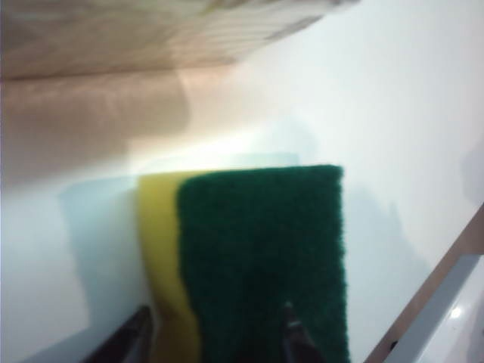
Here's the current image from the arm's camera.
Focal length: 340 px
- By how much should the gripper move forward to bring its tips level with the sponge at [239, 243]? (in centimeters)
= 0.8
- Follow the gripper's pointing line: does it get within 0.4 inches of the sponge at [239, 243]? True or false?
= False
